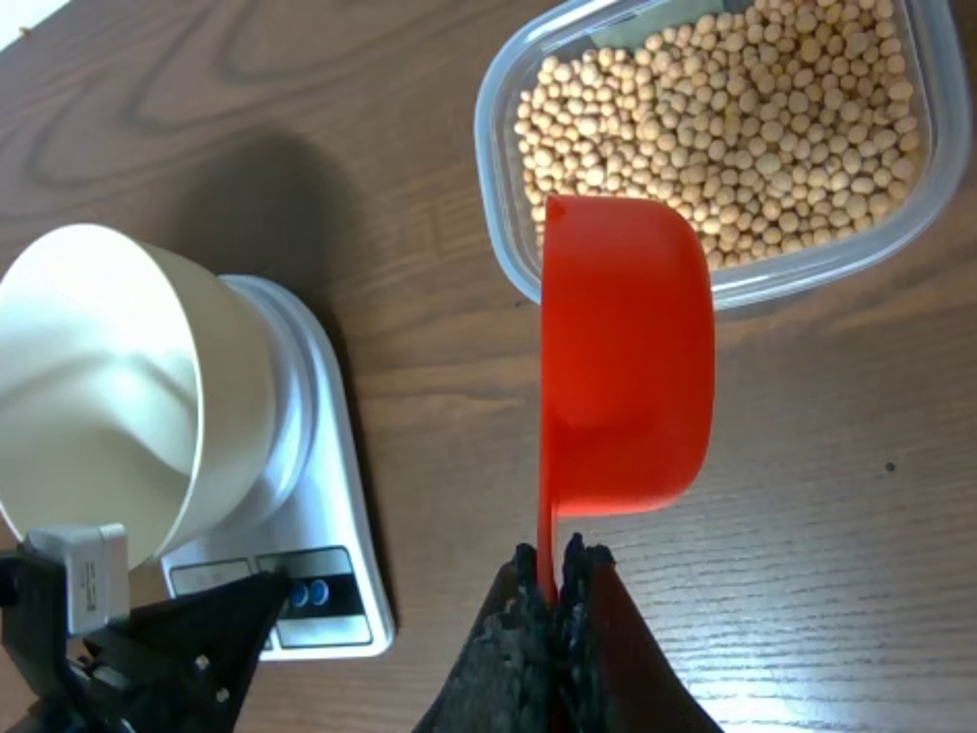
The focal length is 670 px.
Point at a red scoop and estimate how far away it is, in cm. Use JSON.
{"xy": [628, 296], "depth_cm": 9.9}
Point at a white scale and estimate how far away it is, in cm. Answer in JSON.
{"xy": [298, 525], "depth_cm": 36.1}
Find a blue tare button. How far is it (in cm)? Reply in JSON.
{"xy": [321, 591], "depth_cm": 36.0}
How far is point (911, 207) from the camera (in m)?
0.199
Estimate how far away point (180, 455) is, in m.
0.380
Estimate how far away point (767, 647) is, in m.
0.284
